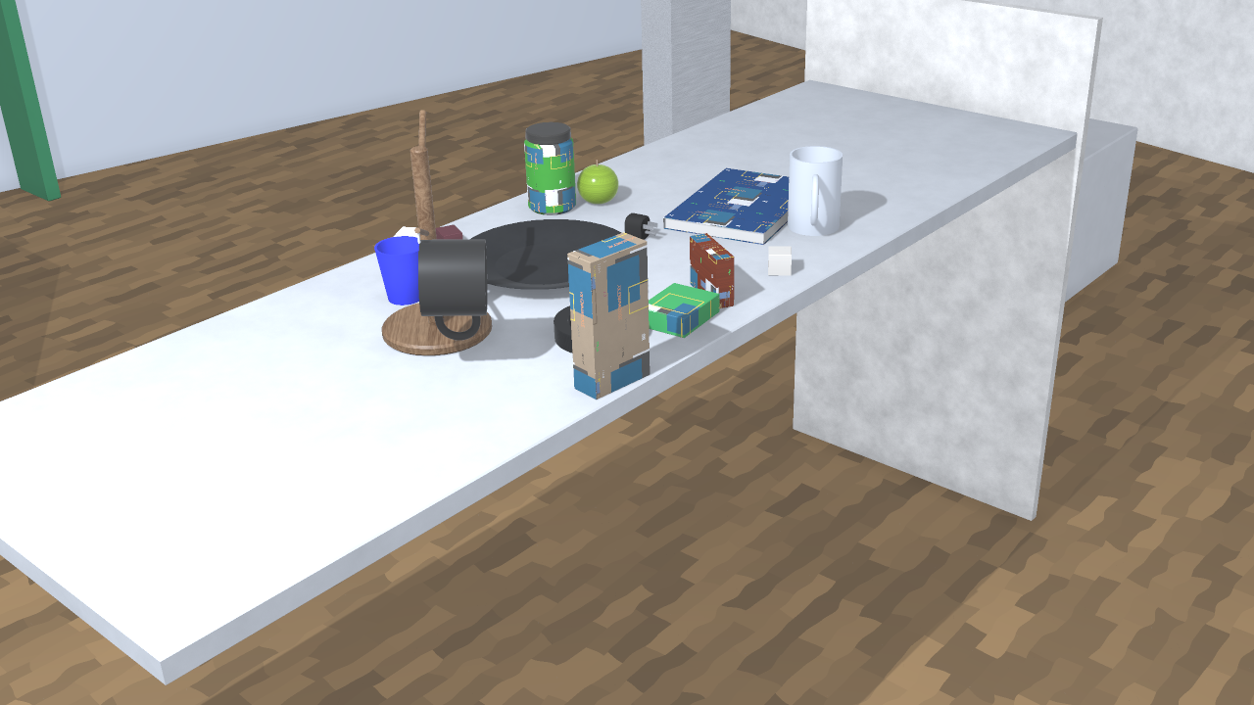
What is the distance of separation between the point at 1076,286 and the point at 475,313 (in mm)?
2503

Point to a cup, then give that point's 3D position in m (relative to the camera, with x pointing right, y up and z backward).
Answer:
[400, 268], at (-0.297, 0.110, -1.763)

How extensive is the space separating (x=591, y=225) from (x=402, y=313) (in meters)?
0.363

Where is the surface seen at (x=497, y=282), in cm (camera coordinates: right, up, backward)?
(-17.5, 9.4, -181.6)

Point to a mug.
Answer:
(814, 190)

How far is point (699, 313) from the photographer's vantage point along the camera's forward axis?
1.702 m

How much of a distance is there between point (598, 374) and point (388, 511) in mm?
306

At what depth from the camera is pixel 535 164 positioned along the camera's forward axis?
80.09 inches

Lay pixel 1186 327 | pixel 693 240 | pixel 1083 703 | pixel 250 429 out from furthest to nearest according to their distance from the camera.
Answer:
pixel 1186 327 → pixel 1083 703 → pixel 693 240 → pixel 250 429

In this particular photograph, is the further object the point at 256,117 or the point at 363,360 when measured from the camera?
the point at 256,117

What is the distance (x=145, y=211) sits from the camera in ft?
14.525

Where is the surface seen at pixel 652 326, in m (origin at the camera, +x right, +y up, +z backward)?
(0.033, 0.033, -1.706)

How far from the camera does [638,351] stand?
1573 millimetres

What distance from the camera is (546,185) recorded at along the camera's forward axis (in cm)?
204.4

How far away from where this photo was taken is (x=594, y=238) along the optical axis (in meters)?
1.954

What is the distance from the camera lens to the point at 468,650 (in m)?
2.412

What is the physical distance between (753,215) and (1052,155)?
63.4 centimetres

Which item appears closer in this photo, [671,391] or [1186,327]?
[671,391]

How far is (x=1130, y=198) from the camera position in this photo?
14.062ft
